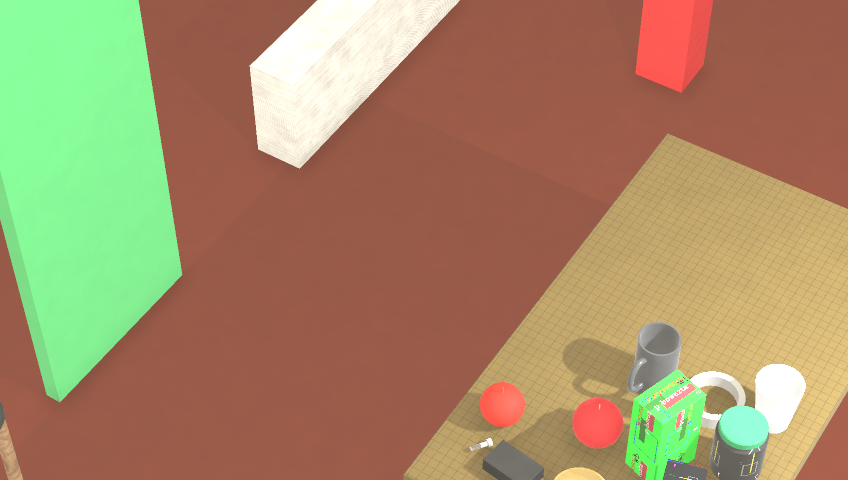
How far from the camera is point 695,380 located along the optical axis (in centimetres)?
287.3

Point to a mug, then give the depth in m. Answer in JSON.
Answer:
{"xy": [654, 356], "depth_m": 2.801}

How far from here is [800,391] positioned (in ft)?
9.152

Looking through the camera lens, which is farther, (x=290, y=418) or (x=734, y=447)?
(x=290, y=418)

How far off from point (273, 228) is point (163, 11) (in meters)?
0.876

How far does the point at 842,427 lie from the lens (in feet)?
12.976

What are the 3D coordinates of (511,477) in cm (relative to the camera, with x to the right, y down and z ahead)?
(13.4, 36.4, 274.5)

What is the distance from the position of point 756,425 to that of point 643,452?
175mm

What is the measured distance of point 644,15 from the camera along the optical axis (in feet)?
14.976

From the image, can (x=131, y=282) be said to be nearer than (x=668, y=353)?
No

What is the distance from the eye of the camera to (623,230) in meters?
3.124

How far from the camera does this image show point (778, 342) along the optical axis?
295.5 cm

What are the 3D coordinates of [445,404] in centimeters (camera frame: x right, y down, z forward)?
(4.8, 36.7, 400.2)

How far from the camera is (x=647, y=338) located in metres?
2.864

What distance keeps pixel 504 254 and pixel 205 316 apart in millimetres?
727

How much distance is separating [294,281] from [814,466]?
4.167 ft

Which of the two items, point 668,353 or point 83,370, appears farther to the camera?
point 83,370

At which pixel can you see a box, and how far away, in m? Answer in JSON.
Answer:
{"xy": [511, 464], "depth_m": 2.762}

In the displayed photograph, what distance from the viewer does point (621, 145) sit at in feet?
14.918
